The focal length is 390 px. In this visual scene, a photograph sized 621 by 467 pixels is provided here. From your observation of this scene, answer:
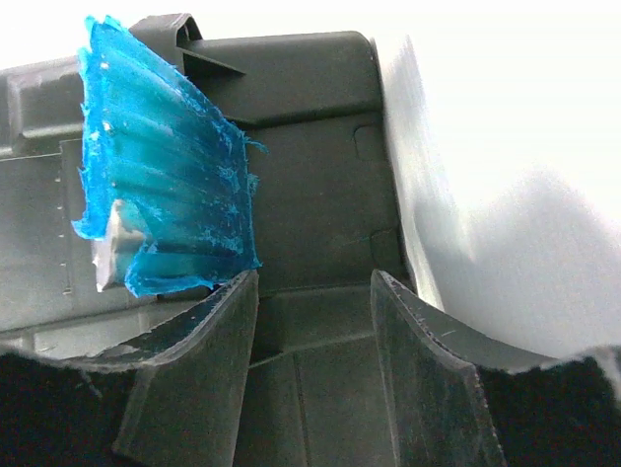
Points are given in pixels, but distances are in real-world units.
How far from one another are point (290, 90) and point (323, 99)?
0.051 ft

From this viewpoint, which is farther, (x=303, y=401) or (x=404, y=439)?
(x=303, y=401)

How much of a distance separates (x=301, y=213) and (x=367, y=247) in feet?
0.105

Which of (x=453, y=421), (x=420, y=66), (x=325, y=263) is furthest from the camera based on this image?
(x=325, y=263)

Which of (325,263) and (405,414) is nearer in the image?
(405,414)

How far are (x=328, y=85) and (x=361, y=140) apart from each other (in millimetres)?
29

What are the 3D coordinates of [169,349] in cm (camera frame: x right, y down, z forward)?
(-2.9, 2.4, 7.8)

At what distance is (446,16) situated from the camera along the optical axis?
0.342ft

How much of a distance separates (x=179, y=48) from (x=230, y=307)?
106 millimetres

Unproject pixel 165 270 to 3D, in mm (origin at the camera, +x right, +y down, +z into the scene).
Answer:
(-43, 11, 115)

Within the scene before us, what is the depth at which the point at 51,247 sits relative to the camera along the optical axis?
0.527 feet

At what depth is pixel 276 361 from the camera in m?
0.158

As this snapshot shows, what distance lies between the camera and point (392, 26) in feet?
0.498

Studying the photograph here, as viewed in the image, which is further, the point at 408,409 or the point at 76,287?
the point at 76,287

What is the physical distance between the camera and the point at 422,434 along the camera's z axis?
80 millimetres

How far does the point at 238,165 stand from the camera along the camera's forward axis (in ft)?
0.519

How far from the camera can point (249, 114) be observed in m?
0.168

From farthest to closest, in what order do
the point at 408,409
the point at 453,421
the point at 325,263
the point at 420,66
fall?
the point at 325,263 → the point at 420,66 → the point at 408,409 → the point at 453,421

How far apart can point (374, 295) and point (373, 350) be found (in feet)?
0.103

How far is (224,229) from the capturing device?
14.2 cm

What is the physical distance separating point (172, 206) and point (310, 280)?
0.069 meters

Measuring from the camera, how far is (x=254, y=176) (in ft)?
0.551

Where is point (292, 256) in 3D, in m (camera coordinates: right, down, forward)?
(-0.008, 0.010, 0.165)
